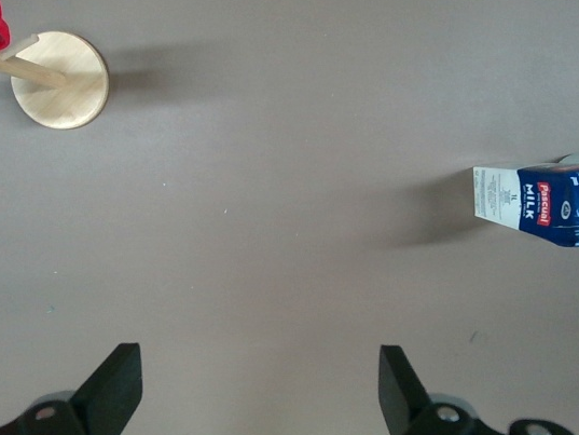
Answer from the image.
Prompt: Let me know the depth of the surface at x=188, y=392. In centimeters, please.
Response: 63.0 centimeters

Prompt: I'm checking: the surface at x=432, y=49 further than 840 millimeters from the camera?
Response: no

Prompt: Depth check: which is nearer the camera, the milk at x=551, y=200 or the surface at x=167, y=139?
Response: the milk at x=551, y=200

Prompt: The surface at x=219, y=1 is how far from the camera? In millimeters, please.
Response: 542 millimeters

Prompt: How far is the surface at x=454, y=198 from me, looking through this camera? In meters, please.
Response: 0.589 meters

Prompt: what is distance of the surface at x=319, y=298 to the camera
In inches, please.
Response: 24.0 inches

